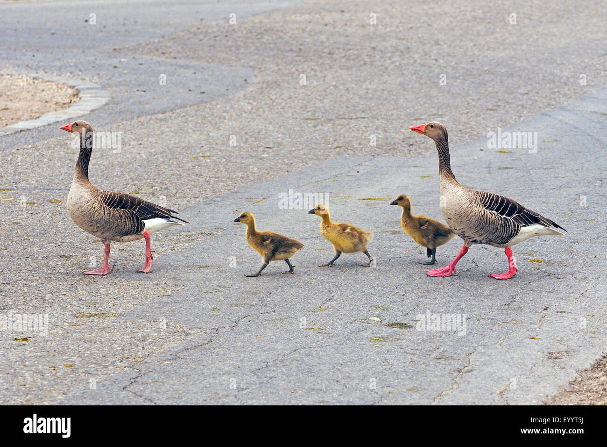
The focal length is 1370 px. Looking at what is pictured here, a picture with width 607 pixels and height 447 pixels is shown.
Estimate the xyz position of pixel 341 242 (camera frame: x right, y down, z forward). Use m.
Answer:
(0.41, 0.21, 15.15)

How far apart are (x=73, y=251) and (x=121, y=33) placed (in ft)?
97.1

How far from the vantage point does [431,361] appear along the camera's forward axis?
35.0ft

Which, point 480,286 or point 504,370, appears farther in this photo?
point 480,286

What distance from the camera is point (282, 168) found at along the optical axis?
23125mm

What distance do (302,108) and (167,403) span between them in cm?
2127

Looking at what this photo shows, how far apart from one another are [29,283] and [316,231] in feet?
16.5

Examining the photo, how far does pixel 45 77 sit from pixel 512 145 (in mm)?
14809

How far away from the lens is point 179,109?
30.1 meters

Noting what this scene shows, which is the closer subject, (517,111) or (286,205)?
(286,205)

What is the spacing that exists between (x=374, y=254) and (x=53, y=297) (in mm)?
4286

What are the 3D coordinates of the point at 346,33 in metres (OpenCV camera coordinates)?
(1.37, -6.08, 44.12)

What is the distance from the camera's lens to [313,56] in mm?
39000

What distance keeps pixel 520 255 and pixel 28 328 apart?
21.0ft

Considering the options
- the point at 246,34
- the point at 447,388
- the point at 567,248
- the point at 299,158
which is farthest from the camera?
the point at 246,34

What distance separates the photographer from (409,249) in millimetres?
16406

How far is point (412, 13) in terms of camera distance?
49500 millimetres

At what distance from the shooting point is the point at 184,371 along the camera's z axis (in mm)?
10289

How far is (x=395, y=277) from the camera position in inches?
570

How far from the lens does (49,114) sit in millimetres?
29453

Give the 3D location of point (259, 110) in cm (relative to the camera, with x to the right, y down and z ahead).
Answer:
(-96, -245, 2987)

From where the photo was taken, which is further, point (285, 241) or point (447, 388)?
point (285, 241)

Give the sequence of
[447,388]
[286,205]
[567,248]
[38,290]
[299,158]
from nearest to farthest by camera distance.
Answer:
1. [447,388]
2. [38,290]
3. [567,248]
4. [286,205]
5. [299,158]
